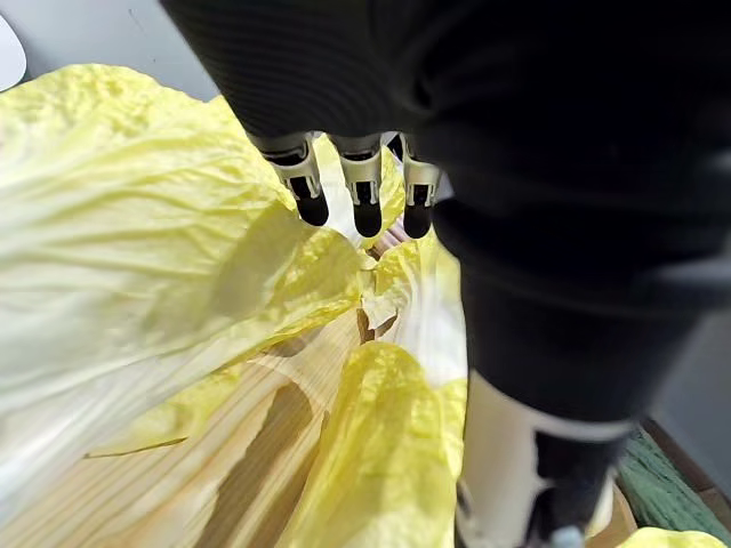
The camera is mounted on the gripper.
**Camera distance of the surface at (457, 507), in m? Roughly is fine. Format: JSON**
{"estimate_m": 0.10}

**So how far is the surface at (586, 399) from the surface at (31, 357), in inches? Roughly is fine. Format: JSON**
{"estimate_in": 7}

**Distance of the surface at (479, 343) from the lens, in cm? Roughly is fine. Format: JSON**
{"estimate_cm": 7}

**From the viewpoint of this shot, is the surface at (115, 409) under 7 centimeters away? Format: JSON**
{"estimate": false}

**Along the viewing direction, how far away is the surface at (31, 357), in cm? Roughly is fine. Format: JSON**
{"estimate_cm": 14}

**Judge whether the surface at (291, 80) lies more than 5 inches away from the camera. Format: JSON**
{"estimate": false}

